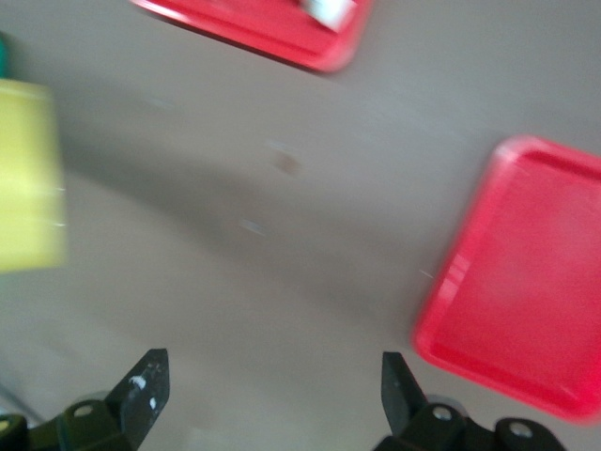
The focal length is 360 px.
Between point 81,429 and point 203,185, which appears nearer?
point 81,429

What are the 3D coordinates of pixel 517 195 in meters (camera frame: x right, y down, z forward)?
(0.284, -0.041, 0.477)

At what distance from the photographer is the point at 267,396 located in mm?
628

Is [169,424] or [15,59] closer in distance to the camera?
[15,59]

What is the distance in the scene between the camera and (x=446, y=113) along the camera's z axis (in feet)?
1.567

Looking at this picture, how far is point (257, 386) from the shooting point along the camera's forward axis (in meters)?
0.628

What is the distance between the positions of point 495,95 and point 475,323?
1.032 ft

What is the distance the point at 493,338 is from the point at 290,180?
1.227 feet

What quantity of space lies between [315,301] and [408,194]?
0.216m

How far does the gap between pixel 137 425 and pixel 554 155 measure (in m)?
0.512

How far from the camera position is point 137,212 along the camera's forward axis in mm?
610

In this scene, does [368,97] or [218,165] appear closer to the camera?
[368,97]

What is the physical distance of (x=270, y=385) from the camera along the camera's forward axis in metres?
0.623

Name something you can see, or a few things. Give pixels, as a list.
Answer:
- tape (28, 188)

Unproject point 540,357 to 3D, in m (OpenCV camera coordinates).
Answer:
(0.339, 0.186, 0.513)

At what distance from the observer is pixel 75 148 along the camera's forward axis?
0.611 meters

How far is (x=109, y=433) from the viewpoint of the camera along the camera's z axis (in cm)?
9.7

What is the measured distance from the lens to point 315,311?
1.890ft
